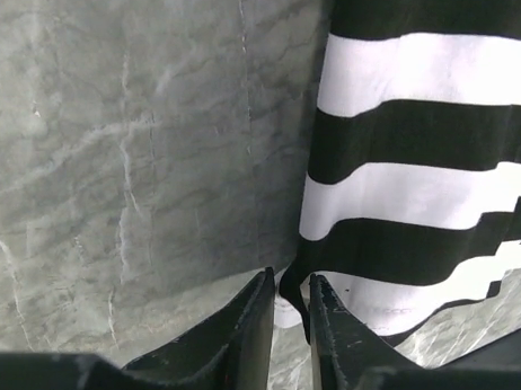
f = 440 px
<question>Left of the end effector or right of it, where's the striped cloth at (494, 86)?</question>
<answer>right</answer>
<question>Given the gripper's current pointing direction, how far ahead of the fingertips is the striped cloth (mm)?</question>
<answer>36</answer>
